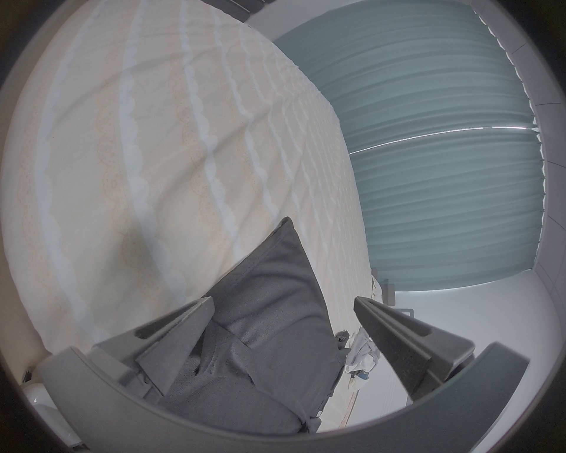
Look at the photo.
The spot at (281,302) appears at a camera distance of 8.2 inches.
The spot at (192,154) sits 5.0 inches from the camera.
The distance from the camera to the spot at (298,363) is 8.9 inches.
Comparing the spot at (285,108) and the spot at (345,263), the more distant object is the spot at (345,263).
The camera's distance to the spot at (345,321) comes out to 19.4 inches.
